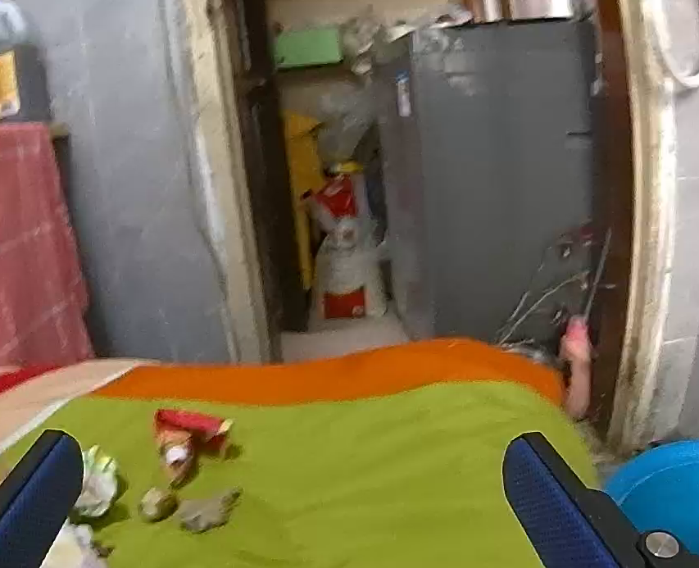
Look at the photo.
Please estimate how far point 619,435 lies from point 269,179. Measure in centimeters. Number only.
116.7

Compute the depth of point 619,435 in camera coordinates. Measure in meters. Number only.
0.889

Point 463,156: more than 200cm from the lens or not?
No

